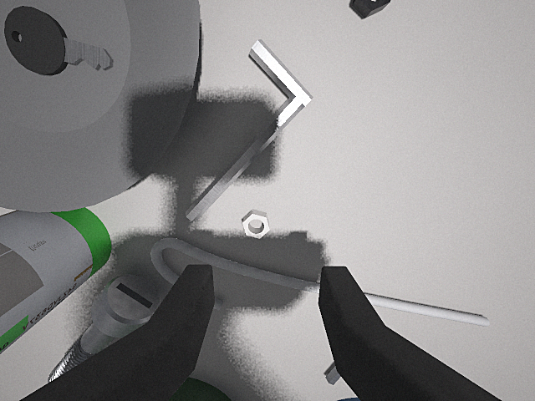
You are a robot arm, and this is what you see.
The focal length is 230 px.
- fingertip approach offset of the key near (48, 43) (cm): 3.6
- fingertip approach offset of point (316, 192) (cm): 4.2
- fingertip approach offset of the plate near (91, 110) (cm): 3.9
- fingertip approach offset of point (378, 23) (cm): 4.2
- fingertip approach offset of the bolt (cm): 1.3
